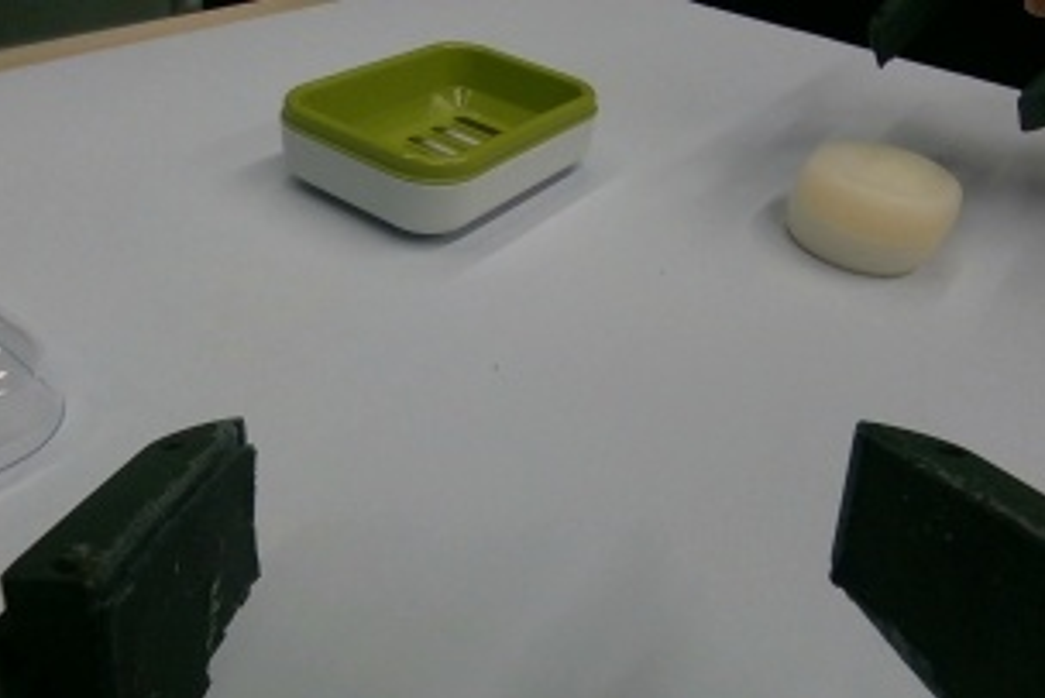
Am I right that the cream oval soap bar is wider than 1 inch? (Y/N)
Y
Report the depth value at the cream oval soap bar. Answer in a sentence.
The z-distance from the camera to the cream oval soap bar is 11.8 inches.
